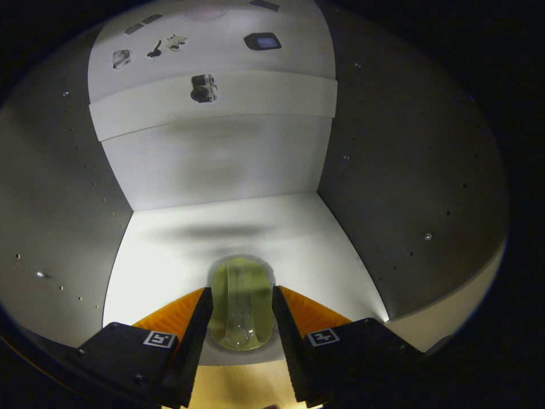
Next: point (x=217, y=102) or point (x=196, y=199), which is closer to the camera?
Point (x=217, y=102).
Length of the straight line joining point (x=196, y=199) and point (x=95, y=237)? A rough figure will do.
Roughly 169 mm.
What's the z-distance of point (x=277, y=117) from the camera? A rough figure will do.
Roughly 223 mm.
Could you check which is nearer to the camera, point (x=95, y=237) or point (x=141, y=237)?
Point (x=95, y=237).
